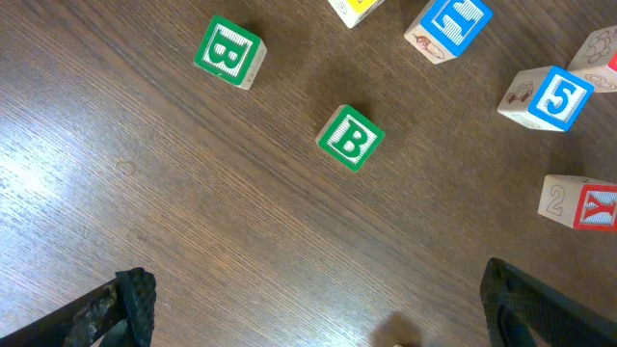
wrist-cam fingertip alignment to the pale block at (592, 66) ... right 17 centimetres; up 5 centimetres
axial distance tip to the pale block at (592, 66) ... 13 centimetres
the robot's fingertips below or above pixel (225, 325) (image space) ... above
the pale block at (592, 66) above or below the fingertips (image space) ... above
